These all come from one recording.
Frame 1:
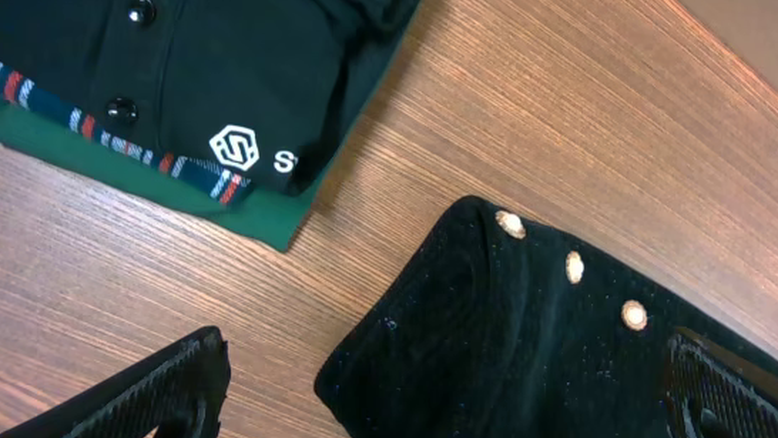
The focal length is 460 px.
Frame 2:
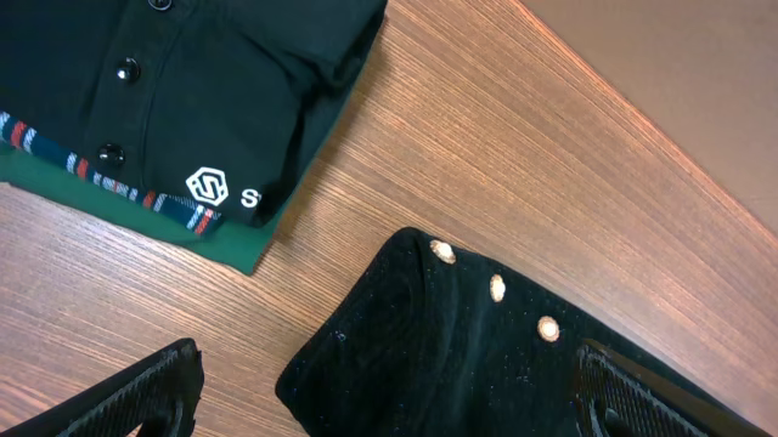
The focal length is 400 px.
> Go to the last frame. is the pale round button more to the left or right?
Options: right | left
right
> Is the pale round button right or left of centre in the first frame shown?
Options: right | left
right
